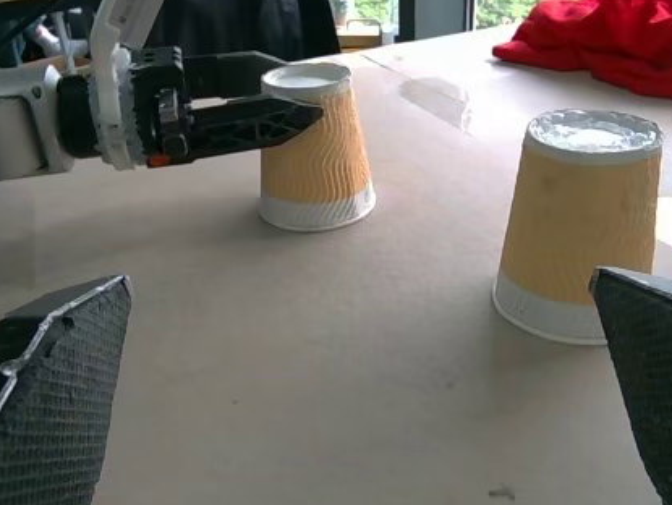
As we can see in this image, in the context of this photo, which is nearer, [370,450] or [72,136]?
[370,450]

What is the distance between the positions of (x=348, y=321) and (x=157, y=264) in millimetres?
123

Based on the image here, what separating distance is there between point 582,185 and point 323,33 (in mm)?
922

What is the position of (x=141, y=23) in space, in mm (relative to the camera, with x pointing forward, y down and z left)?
(314, -116, 98)

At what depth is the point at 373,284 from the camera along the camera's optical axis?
0.332 metres

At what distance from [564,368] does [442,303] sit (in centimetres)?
6.6

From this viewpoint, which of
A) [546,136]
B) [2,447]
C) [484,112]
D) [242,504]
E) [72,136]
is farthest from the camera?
[484,112]

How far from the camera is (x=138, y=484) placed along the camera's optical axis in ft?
0.756

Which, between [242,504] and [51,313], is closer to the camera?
[51,313]

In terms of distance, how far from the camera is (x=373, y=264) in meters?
0.348

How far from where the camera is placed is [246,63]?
0.397 metres

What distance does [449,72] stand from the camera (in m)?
0.663

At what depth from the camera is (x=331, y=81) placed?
34.8 cm

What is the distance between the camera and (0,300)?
33.5 cm

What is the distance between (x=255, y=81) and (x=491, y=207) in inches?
6.62

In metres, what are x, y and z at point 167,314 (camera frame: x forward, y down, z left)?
(0.318, 0.031, 0.084)

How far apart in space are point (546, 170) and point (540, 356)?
7.8 centimetres

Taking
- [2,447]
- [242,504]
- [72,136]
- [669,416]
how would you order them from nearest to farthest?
1. [2,447]
2. [669,416]
3. [242,504]
4. [72,136]

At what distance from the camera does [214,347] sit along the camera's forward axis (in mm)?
295

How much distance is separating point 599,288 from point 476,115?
0.463 meters

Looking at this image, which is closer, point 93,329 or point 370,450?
point 93,329

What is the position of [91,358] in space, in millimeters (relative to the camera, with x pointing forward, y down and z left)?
(84, 14, 33)

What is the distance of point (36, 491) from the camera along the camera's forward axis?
6.7cm
